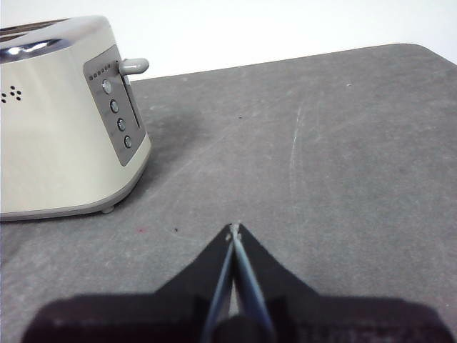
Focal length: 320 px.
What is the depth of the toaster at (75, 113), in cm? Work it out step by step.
True size ≈ 20.3 cm
Opposite edges: (75, 18), (75, 214)
Apparent size = 214 - 18 = 196 px
Depth = focal length × true size / apparent size = 320 × 20.3 / 196 = 33.1 cm
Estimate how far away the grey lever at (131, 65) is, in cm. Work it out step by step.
True size ≈ 3.2 cm
Opposite edges: (118, 68), (148, 63)
Apparent size = √((148 - 118)² + (68 - 63)²) = 30 px
Depth = focal length × true size / apparent size = 320 × 3.2 / 30 = 34.1 cm
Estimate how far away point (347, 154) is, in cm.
38.5
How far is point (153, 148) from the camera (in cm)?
47.5
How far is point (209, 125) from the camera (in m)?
0.513
